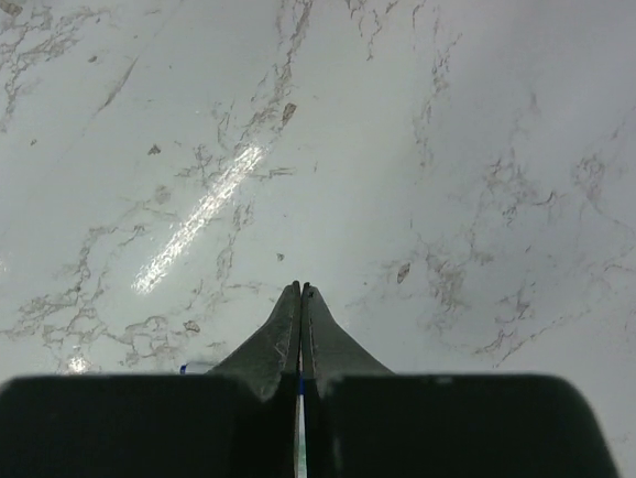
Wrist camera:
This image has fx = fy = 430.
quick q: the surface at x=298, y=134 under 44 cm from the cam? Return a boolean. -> True
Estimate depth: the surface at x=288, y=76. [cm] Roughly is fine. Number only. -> 28
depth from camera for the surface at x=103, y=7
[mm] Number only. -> 305
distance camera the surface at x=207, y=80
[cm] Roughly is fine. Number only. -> 29
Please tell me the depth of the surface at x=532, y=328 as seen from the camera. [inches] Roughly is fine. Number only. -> 10
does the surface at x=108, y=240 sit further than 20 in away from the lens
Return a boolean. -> False
